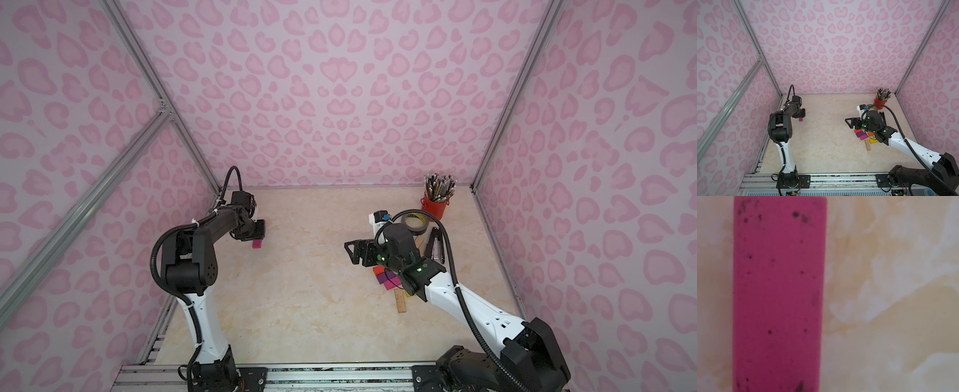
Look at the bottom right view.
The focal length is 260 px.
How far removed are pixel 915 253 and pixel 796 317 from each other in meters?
0.050

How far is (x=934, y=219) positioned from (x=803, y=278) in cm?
5.4

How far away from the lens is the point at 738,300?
7.5cm

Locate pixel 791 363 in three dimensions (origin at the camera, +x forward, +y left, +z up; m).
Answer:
(0.081, 0.012, -0.020)

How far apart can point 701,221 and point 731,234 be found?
0.037 feet

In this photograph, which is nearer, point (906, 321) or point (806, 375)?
point (806, 375)

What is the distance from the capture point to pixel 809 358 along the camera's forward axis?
82 millimetres

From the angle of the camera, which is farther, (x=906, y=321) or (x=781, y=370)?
(x=906, y=321)

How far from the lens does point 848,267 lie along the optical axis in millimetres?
98

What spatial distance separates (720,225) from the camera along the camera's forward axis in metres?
0.086

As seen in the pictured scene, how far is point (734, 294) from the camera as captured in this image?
7.5 cm

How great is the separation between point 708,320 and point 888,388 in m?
0.071

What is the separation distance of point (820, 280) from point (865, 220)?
3.1 centimetres

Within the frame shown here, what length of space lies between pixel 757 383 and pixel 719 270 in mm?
39

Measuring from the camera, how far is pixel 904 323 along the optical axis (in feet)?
0.344

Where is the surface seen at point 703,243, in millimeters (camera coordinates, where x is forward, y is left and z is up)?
(85, 44, 17)

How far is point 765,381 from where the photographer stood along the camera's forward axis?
0.261 ft

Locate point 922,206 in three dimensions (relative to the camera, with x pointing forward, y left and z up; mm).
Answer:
(101, -32, 29)

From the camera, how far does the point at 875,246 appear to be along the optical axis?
0.326 feet

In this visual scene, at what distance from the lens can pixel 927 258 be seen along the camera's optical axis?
0.104 meters
